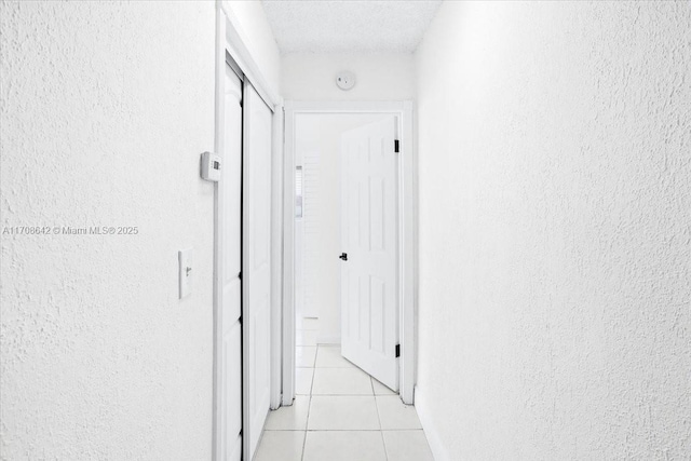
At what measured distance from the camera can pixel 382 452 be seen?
2.07 metres

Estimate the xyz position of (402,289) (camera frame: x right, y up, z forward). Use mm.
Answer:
(382, -400, 2641)

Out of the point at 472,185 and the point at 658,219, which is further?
the point at 472,185

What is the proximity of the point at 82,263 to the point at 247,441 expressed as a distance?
62.7 inches

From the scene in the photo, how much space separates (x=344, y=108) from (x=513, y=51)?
151 centimetres

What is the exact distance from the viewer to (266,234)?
7.72ft

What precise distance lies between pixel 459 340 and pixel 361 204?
1.59m

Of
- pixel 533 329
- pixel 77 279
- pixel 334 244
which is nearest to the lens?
pixel 77 279

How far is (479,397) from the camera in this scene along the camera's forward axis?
148cm

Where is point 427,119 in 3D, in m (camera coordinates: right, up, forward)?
(0.49, 0.66, 2.34)

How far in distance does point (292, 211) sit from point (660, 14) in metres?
2.12

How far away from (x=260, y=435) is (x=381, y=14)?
246 centimetres

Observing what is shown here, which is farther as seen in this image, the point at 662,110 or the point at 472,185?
the point at 472,185

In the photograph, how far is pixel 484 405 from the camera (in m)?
1.44

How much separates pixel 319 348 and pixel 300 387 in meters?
0.86

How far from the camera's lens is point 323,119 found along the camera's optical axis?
3891mm

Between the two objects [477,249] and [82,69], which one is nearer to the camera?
[82,69]

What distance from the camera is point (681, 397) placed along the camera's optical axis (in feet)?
2.06

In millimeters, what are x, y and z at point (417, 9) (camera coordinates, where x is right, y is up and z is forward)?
(390, 1203, 2129)

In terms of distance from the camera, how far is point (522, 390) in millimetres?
1146

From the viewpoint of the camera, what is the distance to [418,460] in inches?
79.2

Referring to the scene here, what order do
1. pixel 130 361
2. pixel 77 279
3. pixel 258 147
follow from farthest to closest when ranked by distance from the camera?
pixel 258 147, pixel 130 361, pixel 77 279

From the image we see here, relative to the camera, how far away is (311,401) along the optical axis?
8.70ft
